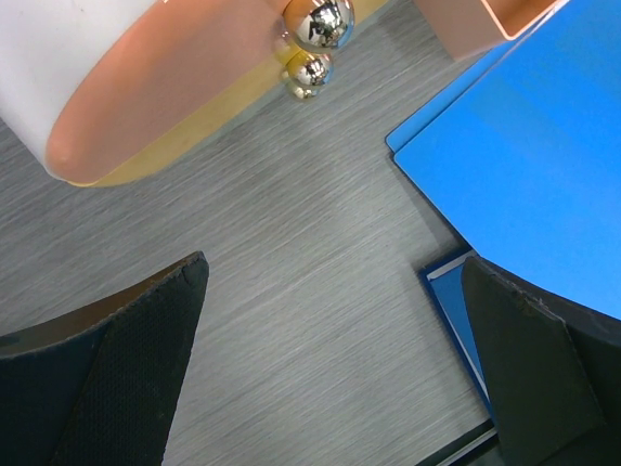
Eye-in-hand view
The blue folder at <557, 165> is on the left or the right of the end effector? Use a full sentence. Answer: In the photo, the blue folder at <557, 165> is found to the right of the gripper.
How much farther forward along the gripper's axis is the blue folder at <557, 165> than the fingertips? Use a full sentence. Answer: Moving straight along its axis, the tool tip reaches the level of the blue folder at <557, 165> after 17.0 centimeters.
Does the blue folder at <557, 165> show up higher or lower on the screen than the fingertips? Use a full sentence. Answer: The blue folder at <557, 165> is higher in the 2D image.
